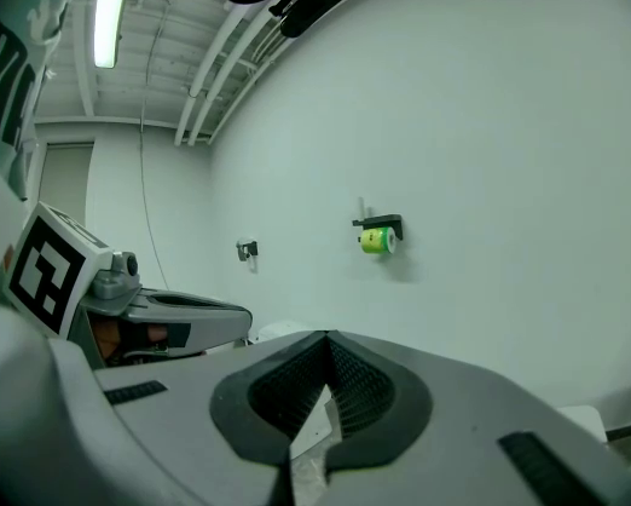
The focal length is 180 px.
- distance from the spot at pixel (x=346, y=233) to the small dark fitting at (x=247, y=251): 974 mm
- the small dark fitting at (x=247, y=251) compared to the spot at pixel (x=341, y=130), nearer: the spot at pixel (x=341, y=130)
- the spot at pixel (x=392, y=246) ↔ the spot at pixel (x=341, y=130) distance: 609 mm
- the spot at pixel (x=296, y=193) vs the spot at pixel (x=238, y=127) nearer: the spot at pixel (x=296, y=193)
- the spot at pixel (x=346, y=233) camera depth: 836 mm
